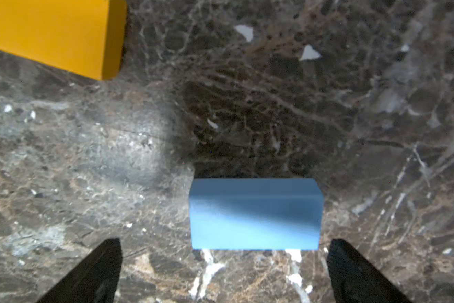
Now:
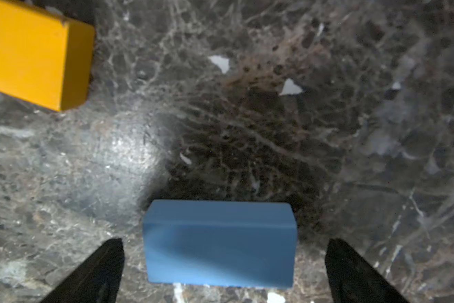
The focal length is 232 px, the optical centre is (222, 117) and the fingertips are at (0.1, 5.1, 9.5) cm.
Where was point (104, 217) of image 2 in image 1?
[137, 182]
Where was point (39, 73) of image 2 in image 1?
[81, 44]
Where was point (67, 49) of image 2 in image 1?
[108, 21]
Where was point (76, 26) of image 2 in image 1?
out of view
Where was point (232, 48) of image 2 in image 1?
[256, 17]
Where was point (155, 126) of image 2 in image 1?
[185, 94]
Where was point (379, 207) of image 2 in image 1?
[386, 160]
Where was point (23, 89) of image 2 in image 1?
[66, 60]
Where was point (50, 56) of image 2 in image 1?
[92, 28]
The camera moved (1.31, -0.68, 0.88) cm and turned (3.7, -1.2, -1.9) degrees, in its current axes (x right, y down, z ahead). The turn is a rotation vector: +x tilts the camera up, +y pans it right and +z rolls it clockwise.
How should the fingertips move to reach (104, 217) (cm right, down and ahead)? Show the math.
Same point in image 1: (137, 182)
Lens distortion: small
Without the rotation = (137, 182) rotated by (-3.7, 1.2, 1.9) degrees = (138, 195)
Parallax in x = 138 - 104 = 34 px
Pixels from centre = 138 - 222 = -84 px
Depth = (focal length × move right - pixels from centre × move ahead) / parallax = (232 × 1.31 - (-84) × 0.88) / 34 = (303.92 - (-73.92)) / 34 = 377.84 / 34 = 11.1 cm
Right of the camera ≈ -5.7 cm
Down from the camera ≈ 4.5 cm
From the fingertips = (right, down, depth) - fingertips = (-5.7, 4.5, 11.1) - (0.1, 5.1, 9.5) = (-5.8, -0.6, 1.6) cm
Between the fingers? no
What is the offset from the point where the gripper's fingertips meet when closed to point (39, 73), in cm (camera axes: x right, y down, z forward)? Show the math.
Same point in image 1: (81, 44)
Lens distortion: small
Without the rotation = (81, 44) rotated by (-3.7, 1.2, 1.9) degrees = (92, 57)
Parallax in x = 92 - 39 = 53 px
Pixels from centre = 92 - 222 = -130 px
Depth = (focal length × move right - pixels from centre × move ahead) / parallax = (232 × 1.31 - (-130) × 0.88) / 53 = (303.92 - (-114.4)) / 53 = 418.32 / 53 = 7.9 cm
Right of the camera = (x - centre x) × depth / focal length = (39 - 222) × 7.9 / 232 = -6.2 cm
Down from the camera = (y - centre y) × depth / focal length = (73 - 117) × 7.9 / 232 = -1.5 cm
From the fingertips = (right, down, depth) - fingertips = (-6.2, -1.5, 7.9) - (0.1, 5.1, 9.5) = (-6.3, -6.6, -1.6) cm
Between the fingers? no
